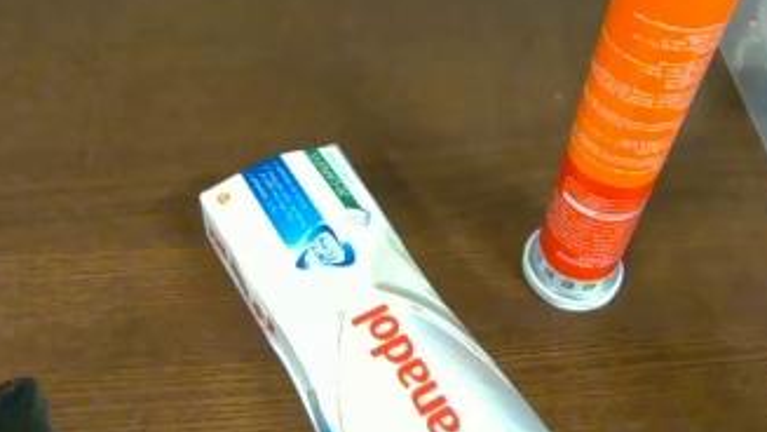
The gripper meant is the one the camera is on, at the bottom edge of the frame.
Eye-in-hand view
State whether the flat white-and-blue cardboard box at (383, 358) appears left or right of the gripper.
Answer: left
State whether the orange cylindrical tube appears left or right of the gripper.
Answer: right
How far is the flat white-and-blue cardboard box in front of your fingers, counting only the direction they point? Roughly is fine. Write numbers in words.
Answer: nine centimetres
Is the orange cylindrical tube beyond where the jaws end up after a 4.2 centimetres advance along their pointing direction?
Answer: yes
